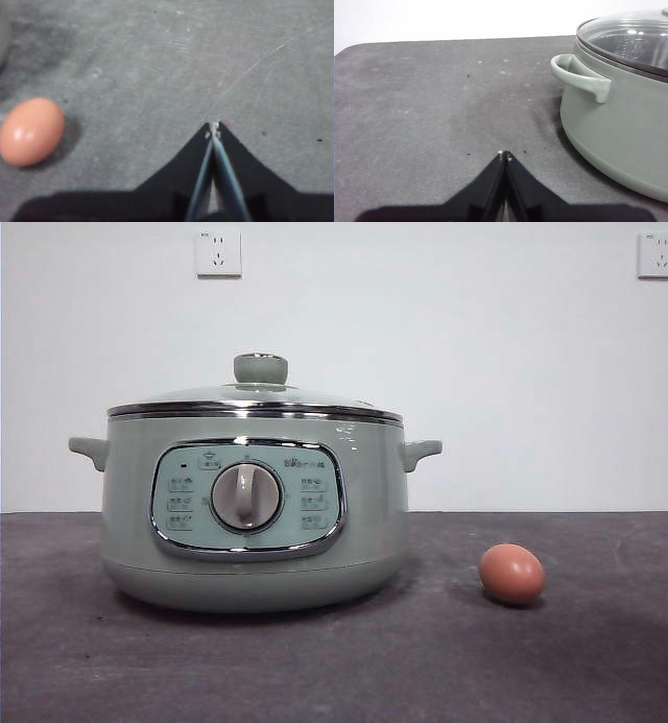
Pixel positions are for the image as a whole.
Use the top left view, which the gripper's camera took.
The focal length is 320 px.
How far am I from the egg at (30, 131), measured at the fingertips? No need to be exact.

17 cm.

